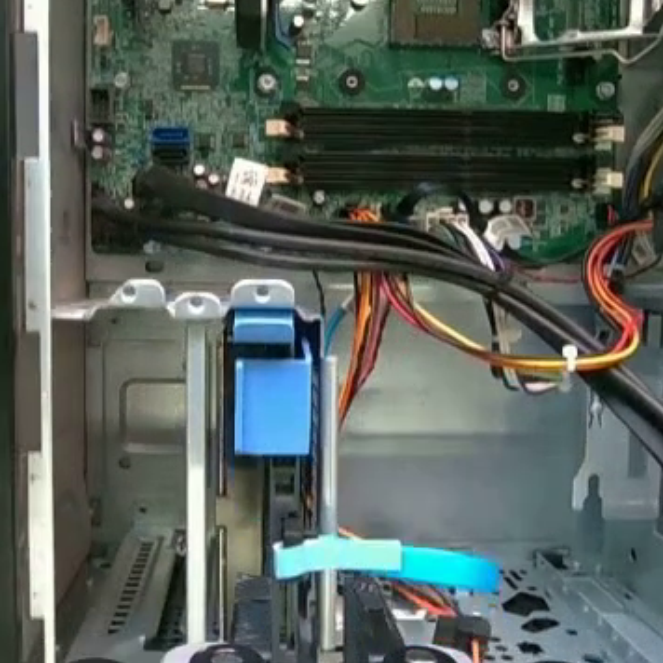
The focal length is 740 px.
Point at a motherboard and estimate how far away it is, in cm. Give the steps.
Pixel: (304, 19)
Endpoints: (90, 57), (617, 61)
Apparent span = sqrt((617 - 90)^2 + (61 - 57)^2) = 527 px
Physical span: about 24.3 cm
Distance = focal length * physical span / apparent span = 740 * 24.3 / 527 = 34.1 cm
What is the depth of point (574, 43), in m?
0.328
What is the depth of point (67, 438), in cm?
31.7
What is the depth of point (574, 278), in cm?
35.0
